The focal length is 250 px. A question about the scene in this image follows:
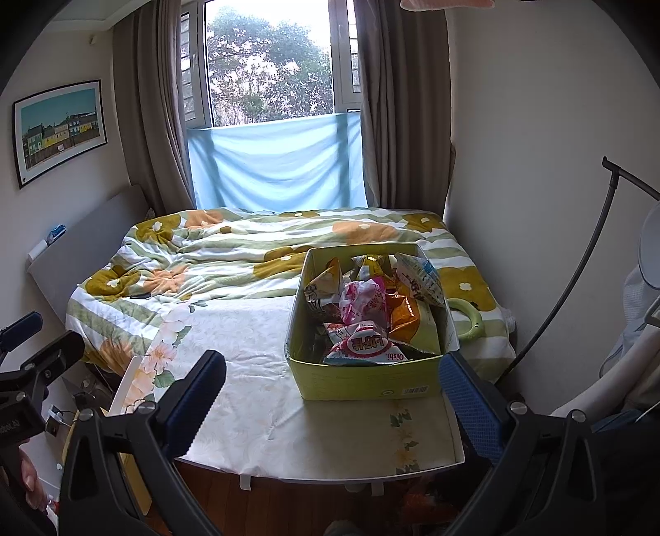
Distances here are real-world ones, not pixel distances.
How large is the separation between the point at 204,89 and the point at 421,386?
1.914 m

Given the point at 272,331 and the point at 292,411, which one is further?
the point at 272,331

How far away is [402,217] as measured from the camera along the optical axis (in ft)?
4.290

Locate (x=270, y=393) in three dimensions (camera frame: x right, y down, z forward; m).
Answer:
(-0.105, 0.199, 0.406)

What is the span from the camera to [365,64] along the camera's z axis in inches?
37.07

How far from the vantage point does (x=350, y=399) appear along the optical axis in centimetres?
36.3

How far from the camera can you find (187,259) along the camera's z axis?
43.32 inches

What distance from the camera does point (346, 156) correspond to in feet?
4.828

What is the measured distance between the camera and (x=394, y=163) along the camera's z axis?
1317 mm

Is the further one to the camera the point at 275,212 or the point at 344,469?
the point at 275,212

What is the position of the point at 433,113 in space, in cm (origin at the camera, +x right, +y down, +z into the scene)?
(58.7, -94.8, 111.4)

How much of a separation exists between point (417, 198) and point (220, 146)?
4.385 feet

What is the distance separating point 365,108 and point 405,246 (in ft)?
3.384

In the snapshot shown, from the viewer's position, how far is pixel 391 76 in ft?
3.180

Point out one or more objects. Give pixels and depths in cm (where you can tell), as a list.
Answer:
- pale bag (421, 280): 36.9 cm
- table (413, 470): 26.3 cm
- pale green ring (468, 320)
- rumpled quilt (231, 256): 107.4 cm
- box (367, 382): 32.3 cm
- red oval label (367, 344): 30.6 cm

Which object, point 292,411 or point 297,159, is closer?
point 292,411

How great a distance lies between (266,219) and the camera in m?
1.327

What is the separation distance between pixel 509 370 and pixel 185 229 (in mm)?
1590
